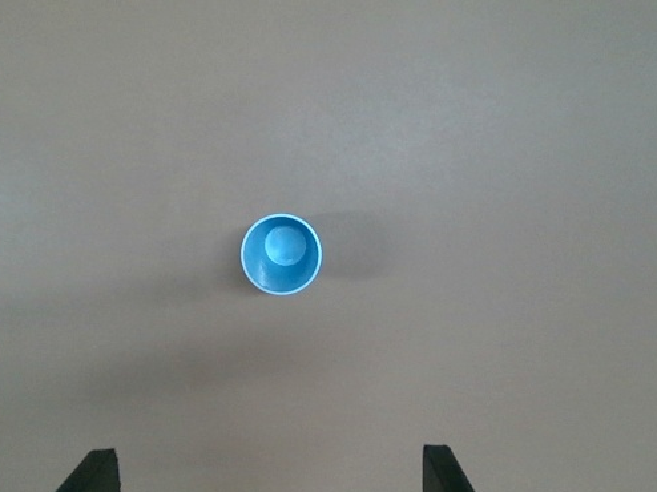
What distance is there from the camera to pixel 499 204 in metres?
0.60

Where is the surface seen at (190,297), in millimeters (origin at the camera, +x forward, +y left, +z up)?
(606, 165, -61)

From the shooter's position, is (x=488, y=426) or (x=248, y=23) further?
(x=488, y=426)

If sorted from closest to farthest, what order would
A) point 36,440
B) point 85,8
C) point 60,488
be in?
point 60,488 → point 85,8 → point 36,440

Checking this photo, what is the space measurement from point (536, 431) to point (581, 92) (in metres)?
0.40

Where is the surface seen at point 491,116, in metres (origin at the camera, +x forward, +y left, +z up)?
(0.592, -0.182, 0.145)

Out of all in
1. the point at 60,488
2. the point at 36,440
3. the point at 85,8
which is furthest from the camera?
the point at 36,440

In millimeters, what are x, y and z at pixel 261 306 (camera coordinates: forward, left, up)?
(609, 80, -72)

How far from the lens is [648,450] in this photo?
2.087ft

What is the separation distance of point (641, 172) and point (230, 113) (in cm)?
47.2

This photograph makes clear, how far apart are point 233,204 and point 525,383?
41.1 cm

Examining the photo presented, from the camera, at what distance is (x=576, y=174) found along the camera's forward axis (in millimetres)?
601

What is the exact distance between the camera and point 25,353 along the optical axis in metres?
0.61

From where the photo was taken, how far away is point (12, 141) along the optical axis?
1.911ft

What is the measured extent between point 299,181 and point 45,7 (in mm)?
344

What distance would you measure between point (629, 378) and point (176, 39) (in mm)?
664

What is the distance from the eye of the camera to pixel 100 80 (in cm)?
57.8

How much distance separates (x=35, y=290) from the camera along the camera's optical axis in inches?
23.61

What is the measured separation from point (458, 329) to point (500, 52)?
317mm

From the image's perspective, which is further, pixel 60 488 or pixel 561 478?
pixel 561 478

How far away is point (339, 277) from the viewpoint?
60.8cm

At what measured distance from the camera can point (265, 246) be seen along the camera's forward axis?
1.941ft
